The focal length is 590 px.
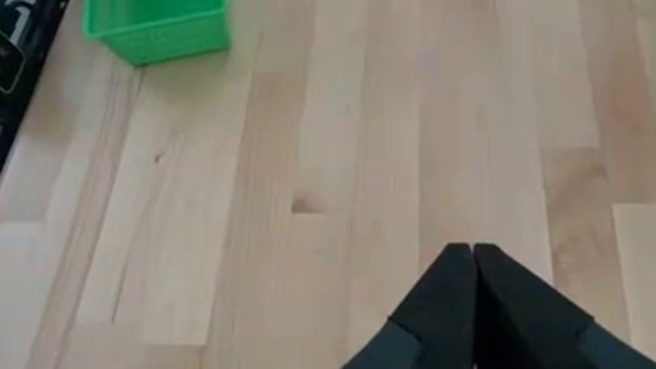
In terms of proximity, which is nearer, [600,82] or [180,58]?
[600,82]

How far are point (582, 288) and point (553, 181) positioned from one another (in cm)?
8.4

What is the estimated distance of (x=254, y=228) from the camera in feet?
1.450

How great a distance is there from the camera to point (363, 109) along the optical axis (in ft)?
1.573

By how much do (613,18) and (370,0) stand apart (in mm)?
221

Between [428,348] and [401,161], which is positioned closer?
[428,348]

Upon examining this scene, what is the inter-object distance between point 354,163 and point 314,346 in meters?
0.141

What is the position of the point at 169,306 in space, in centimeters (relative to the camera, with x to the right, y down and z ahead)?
(-10.7, 8.4, 42.4)

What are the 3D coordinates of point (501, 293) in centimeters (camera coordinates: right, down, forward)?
(2.4, 1.5, 7.9)

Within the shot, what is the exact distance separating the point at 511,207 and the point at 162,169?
0.887 feet

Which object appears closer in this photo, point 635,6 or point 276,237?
point 276,237

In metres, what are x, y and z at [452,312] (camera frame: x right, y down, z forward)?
(0.016, 0.016, 0.074)

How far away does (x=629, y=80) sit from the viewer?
1.510 feet

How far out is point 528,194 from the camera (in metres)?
0.426

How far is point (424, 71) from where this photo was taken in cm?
48.9

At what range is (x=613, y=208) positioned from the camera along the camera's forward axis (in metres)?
0.411

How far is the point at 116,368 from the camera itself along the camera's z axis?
40.9cm

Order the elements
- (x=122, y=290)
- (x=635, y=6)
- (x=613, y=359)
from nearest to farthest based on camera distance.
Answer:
1. (x=613, y=359)
2. (x=122, y=290)
3. (x=635, y=6)

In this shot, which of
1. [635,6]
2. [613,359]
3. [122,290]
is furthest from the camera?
[635,6]

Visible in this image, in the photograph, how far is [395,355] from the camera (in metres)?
0.064

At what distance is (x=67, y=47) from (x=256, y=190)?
23.6 cm

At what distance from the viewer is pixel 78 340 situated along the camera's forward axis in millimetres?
421

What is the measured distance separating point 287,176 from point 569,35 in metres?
0.274
